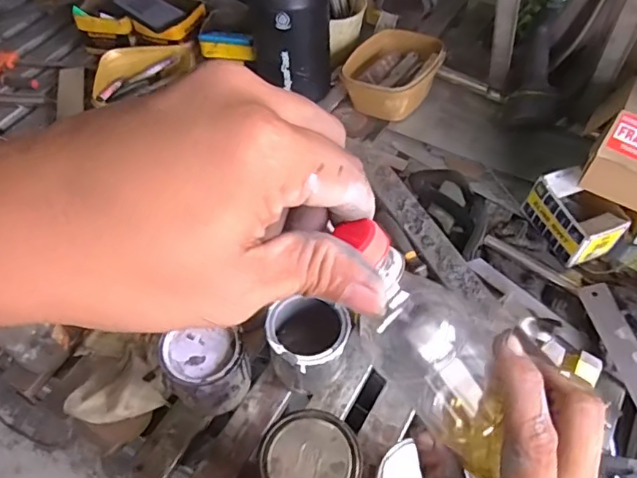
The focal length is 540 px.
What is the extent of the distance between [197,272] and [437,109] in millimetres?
935

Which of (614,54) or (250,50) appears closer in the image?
(614,54)

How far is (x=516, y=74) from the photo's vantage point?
94.0cm

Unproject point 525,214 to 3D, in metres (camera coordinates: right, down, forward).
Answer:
(0.331, -0.039, 0.860)

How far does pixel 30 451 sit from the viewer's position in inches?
60.56

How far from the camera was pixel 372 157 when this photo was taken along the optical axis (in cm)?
89.3

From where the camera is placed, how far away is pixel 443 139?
1.00m

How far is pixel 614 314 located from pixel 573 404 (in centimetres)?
55.3

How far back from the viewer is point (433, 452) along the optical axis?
0.29 metres

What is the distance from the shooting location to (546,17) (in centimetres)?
87.7

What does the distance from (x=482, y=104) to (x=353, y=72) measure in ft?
0.82

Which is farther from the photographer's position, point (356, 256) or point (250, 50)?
point (250, 50)

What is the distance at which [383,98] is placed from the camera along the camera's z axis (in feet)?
3.15

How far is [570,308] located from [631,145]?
9.39 inches

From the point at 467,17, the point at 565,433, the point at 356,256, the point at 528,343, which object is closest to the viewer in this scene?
the point at 356,256

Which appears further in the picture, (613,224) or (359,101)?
(359,101)

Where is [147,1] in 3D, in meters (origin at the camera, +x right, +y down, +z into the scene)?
(-0.341, -0.473, 1.072)

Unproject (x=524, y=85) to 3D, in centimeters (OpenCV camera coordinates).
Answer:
(35.4, -26.3, 92.5)

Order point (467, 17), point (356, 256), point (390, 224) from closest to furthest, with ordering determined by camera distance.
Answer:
point (356, 256), point (390, 224), point (467, 17)

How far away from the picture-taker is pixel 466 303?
734mm

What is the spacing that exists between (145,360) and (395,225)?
1.315 ft

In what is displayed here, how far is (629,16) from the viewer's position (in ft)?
2.18

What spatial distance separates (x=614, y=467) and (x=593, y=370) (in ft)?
0.37
